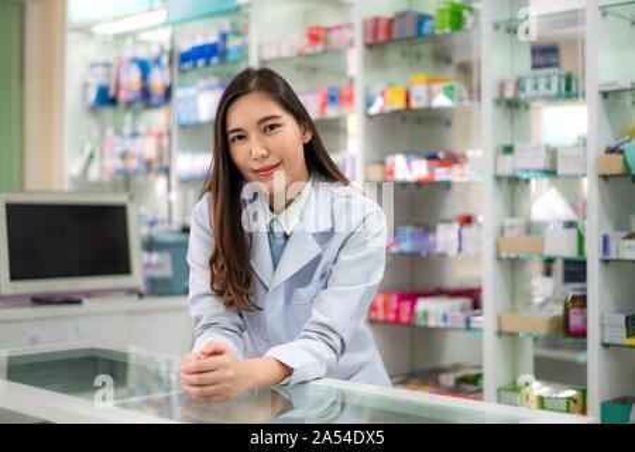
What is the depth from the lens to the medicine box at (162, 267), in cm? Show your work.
Edges: (166, 231), (166, 295)
Actual size across the line of sight ≈ 34.1 cm
Apparent size = 295 - 231 = 64 px
Focal length ≈ 840 px
Depth = focal length × actual size / apparent size = 840 × 34.1 / 64 = 447.6 cm
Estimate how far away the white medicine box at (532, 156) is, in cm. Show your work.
Edges: (513, 156), (555, 156)
Actual size across the line of sight ≈ 20.2 cm
Apparent size = 555 - 513 = 42 px
Depth = focal length × actual size / apparent size = 840 × 20.2 / 42 = 404.0 cm
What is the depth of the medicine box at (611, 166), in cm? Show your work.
Edges: (595, 168), (628, 168)
Actual size across the line of sight ≈ 14.2 cm
Apparent size = 628 - 595 = 33 px
Depth = focal length × actual size / apparent size = 840 × 14.2 / 33 = 361.5 cm
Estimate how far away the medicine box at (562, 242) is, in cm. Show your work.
Edges: (543, 242), (577, 242)
Actual size across the line of sight ≈ 15.7 cm
Apparent size = 577 - 543 = 34 px
Depth = focal length × actual size / apparent size = 840 × 15.7 / 34 = 387.9 cm
